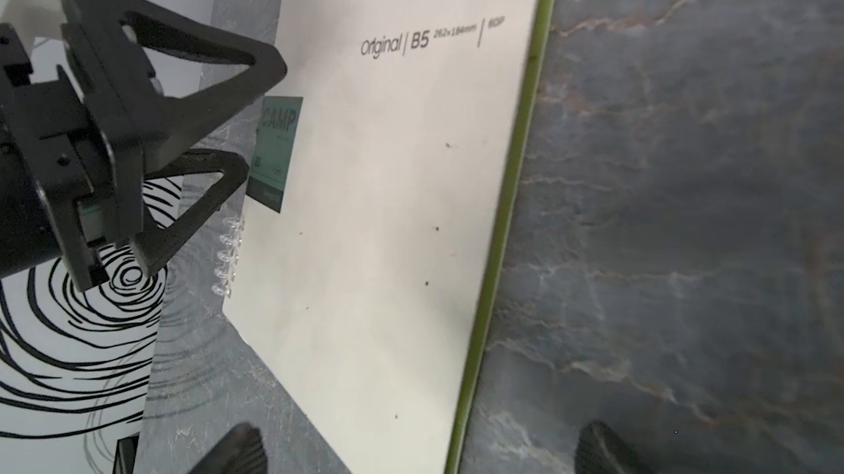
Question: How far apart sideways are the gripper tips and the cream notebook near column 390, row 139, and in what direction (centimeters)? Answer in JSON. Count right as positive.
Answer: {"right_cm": -1.3}

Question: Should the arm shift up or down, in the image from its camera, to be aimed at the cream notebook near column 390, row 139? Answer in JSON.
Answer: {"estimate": "up"}

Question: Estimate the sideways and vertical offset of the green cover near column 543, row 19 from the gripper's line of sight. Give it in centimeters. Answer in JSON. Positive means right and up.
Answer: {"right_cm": 3.2, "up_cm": 7.7}

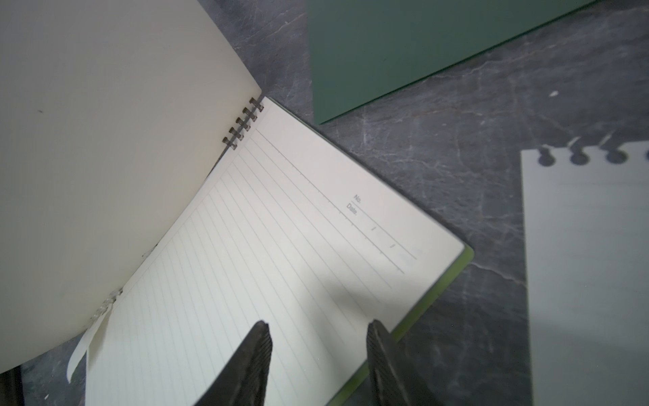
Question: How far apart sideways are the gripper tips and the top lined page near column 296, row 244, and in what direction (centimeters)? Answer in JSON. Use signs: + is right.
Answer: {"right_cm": -1.4}

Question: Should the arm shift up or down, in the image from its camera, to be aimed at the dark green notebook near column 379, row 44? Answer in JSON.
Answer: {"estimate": "up"}

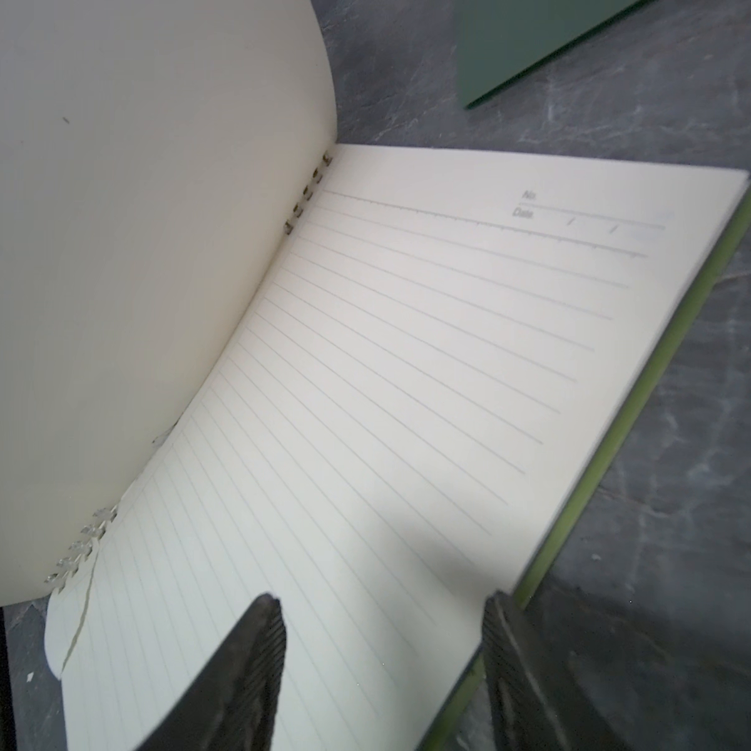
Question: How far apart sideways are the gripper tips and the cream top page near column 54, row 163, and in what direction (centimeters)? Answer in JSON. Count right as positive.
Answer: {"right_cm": -9.7}

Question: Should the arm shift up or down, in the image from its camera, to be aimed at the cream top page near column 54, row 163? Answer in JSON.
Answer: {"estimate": "up"}

